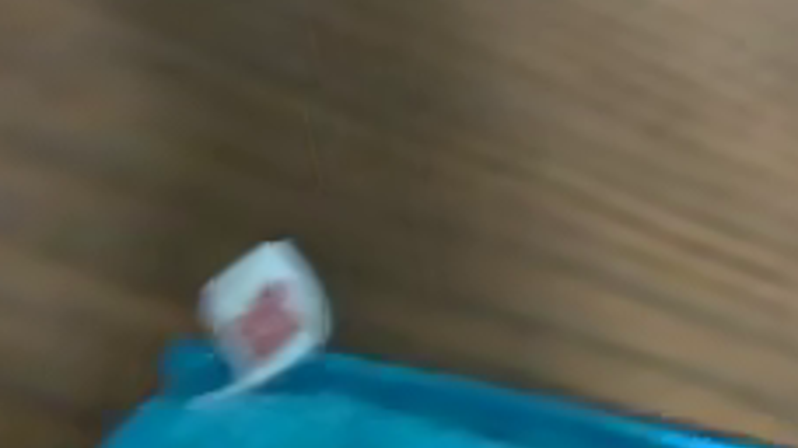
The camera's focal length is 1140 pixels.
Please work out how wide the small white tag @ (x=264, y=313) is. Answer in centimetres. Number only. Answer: 1.8
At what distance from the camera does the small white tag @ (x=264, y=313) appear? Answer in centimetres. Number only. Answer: 17.4
